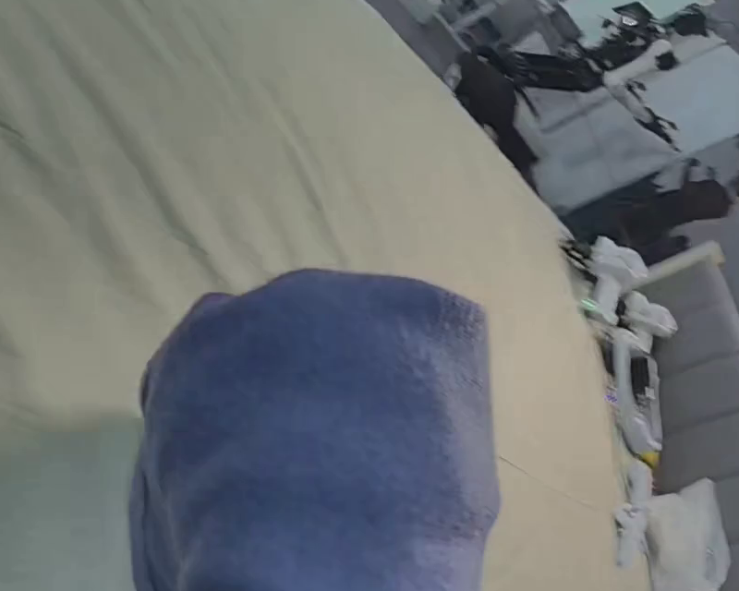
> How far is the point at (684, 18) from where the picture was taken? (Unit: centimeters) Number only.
229.8
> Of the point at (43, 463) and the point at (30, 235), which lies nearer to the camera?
point at (43, 463)
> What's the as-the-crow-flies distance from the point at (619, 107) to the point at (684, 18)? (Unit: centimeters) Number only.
99.1
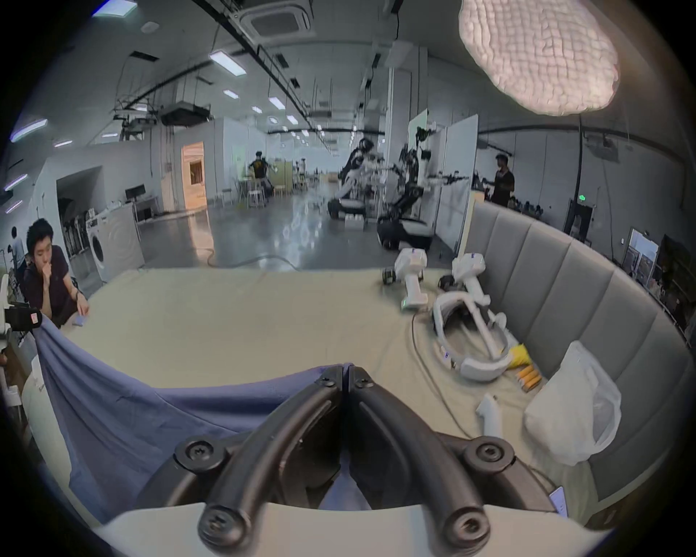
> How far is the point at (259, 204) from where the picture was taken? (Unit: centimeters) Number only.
485.9
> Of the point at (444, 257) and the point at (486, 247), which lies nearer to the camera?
point at (486, 247)
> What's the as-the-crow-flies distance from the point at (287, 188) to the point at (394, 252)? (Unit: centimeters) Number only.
491.9
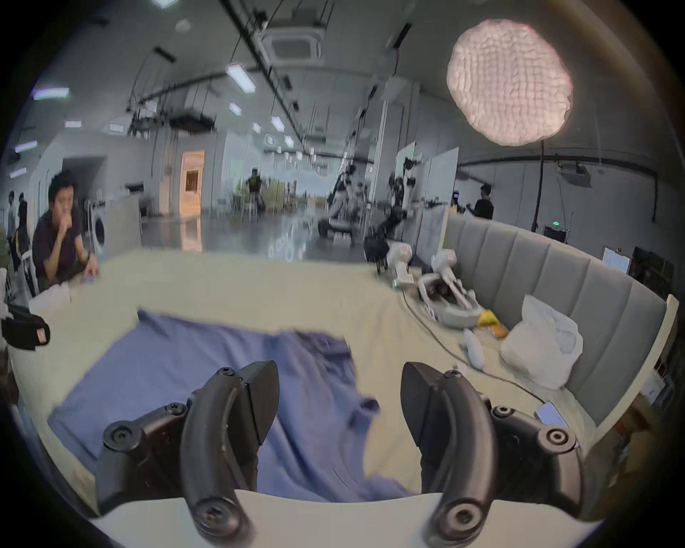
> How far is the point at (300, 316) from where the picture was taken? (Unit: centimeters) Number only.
55.7
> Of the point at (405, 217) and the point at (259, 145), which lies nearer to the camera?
point at (405, 217)
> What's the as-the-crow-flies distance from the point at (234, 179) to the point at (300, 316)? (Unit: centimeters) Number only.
712.1
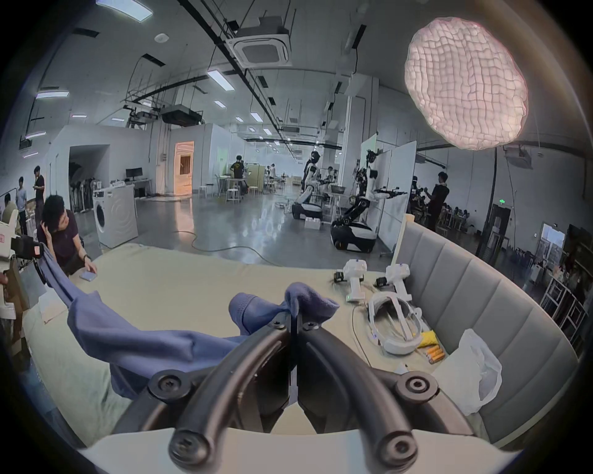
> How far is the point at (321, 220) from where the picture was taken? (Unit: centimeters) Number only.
391.5
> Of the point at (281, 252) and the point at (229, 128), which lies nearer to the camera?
point at (281, 252)
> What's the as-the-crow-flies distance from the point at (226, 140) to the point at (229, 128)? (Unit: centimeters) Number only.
60.9
